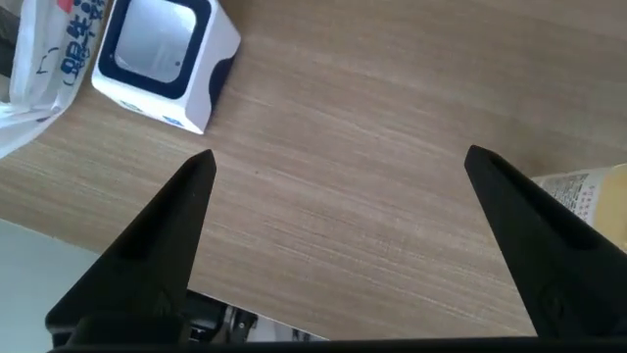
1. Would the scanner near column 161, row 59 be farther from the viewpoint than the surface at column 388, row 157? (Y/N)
N
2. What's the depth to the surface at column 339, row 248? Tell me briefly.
Somewhere near 0.318 m.
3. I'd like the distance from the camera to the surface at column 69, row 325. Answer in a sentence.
That's 0.062 m.
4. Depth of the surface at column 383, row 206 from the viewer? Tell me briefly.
Close to 0.323 m.
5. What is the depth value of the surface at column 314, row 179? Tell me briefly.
Maybe 0.327 m.
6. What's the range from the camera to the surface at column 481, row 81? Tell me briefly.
Estimated at 0.341 m.
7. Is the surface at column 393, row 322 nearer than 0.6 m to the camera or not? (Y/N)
Y
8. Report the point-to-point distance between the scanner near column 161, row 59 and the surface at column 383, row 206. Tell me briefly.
Somewhere around 0.248 m.
